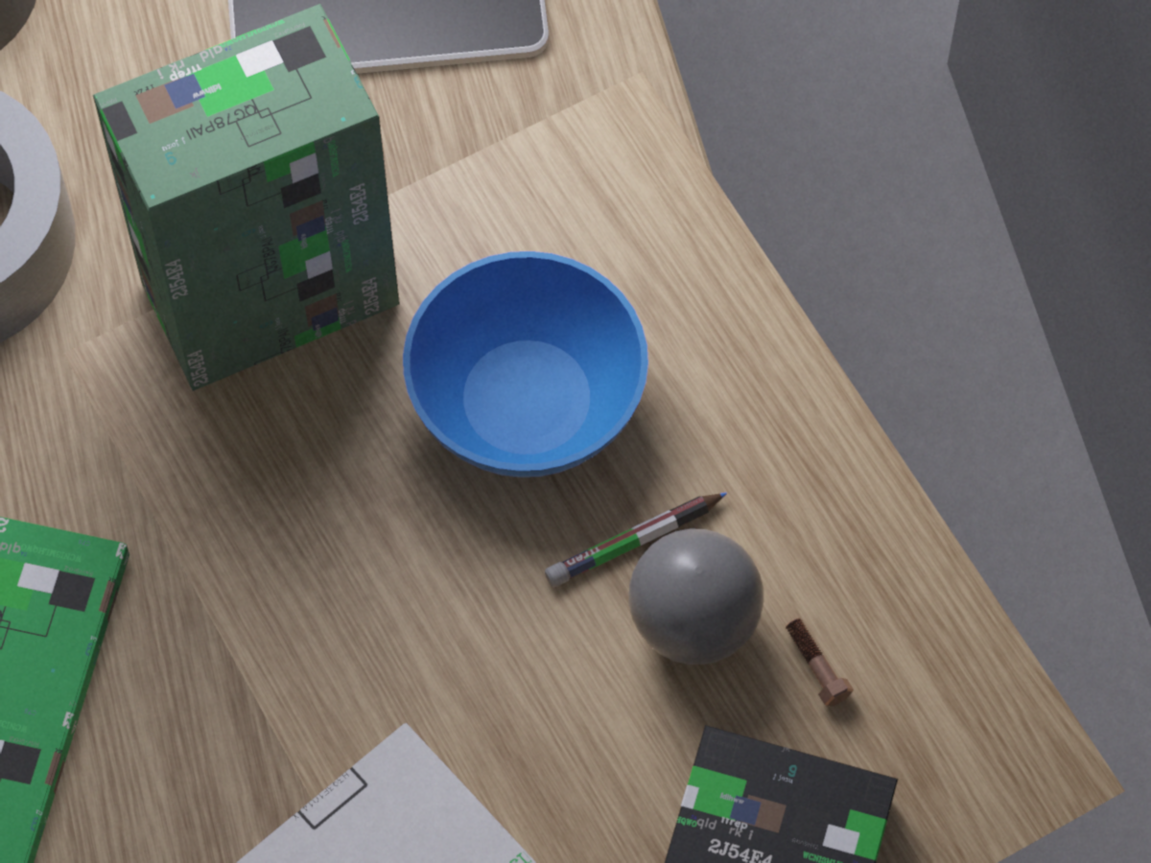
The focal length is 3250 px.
distance from camera to the pencil near (631, 539)? Answer in m. Answer in JSON. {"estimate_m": 1.39}
Please compare the bolt near (819, 665) and the point at (914, 69) and say which is nearer to the camera. Answer in JSON. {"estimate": "bolt near (819, 665)"}
Looking at this photo, what's the depth of the ball near (695, 596)? Answer in m. Answer in JSON. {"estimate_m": 1.33}
Where along the depth axis is the bowl near (525, 362), counting from the camera? Answer in m. Answer in JSON. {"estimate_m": 1.43}
need distance the point at (0, 691) to the bolt near (819, 665)
Answer in m. Answer in JSON. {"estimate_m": 0.34}
How much is the distance from the bowl near (525, 362) to the ball near (695, 596)? Answer in m. Answer in JSON. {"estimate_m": 0.16}
